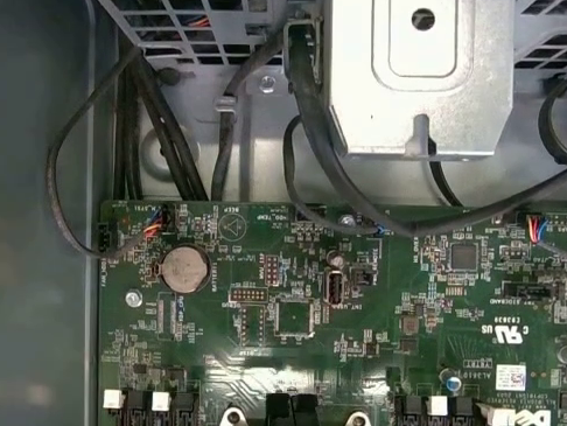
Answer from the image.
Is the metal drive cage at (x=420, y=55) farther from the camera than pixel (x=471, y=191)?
No
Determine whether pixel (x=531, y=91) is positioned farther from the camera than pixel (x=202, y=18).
Yes
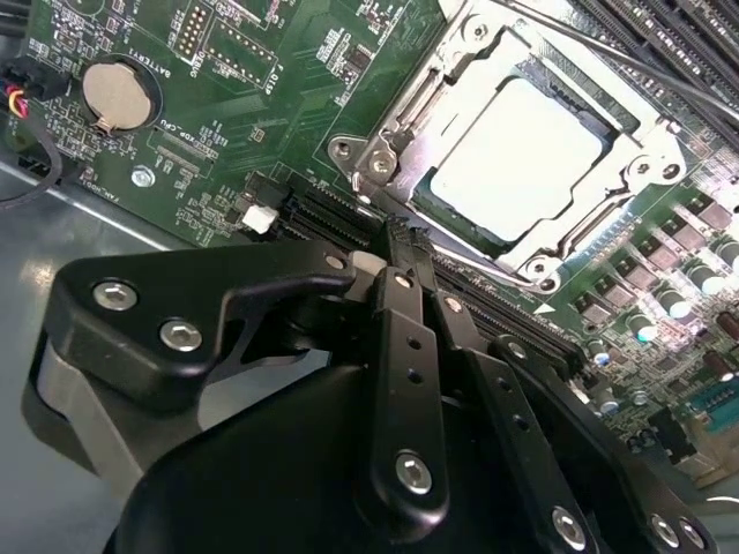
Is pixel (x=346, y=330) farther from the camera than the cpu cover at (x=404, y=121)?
No
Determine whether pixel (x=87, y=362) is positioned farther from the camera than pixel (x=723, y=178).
No
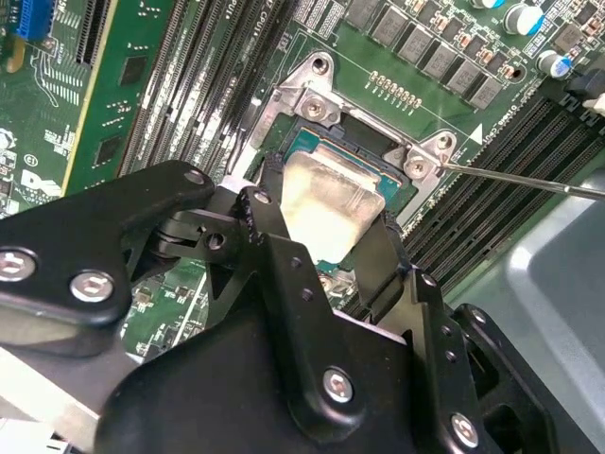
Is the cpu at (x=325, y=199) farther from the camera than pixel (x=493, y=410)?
Yes
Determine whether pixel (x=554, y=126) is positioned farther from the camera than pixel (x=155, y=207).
Yes
